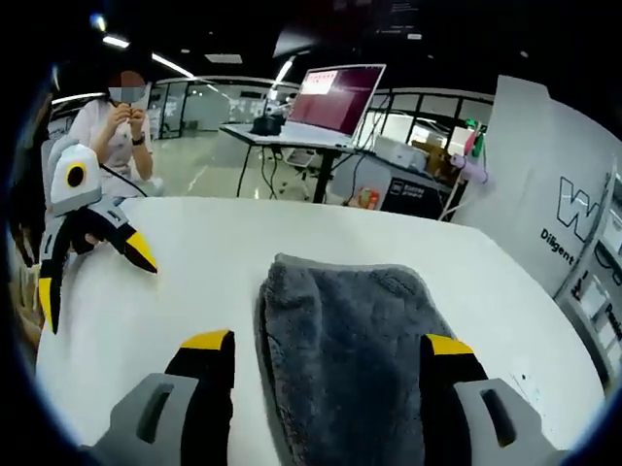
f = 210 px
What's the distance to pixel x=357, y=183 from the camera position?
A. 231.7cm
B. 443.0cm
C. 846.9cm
A.
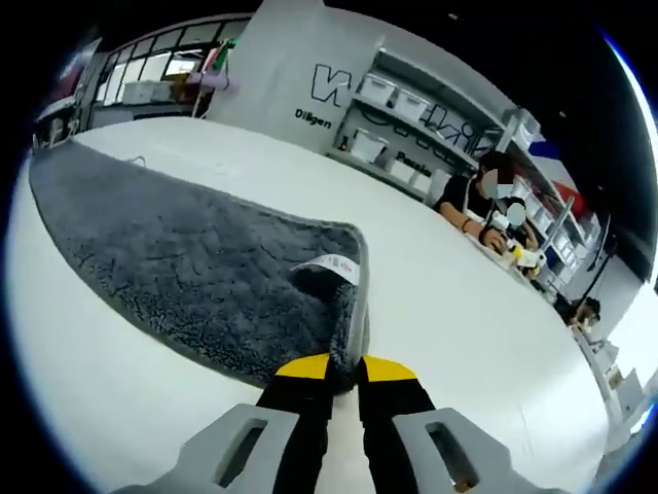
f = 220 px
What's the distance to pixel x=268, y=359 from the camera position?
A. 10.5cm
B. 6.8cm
A.
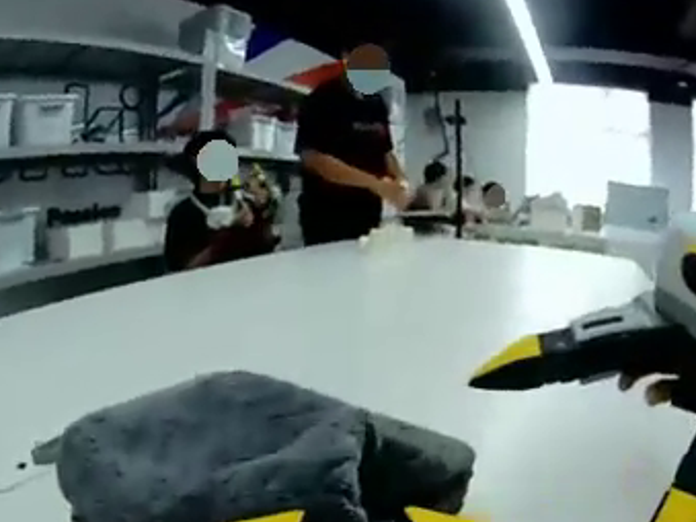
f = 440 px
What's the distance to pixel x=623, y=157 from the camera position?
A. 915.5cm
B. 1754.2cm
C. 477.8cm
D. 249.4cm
C.
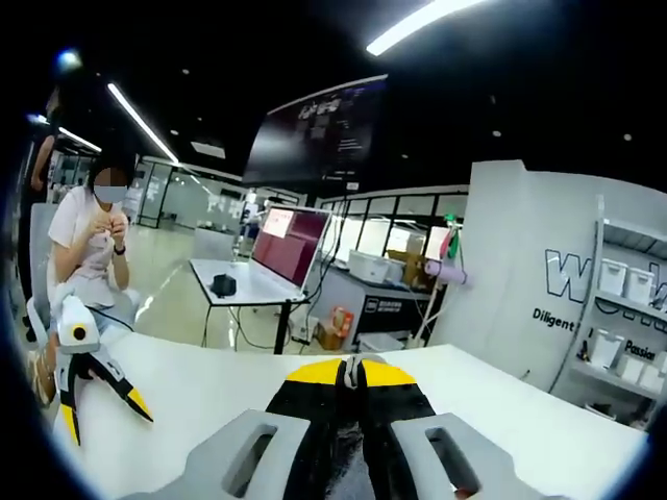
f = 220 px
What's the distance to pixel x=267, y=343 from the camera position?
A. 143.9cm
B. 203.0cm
B.
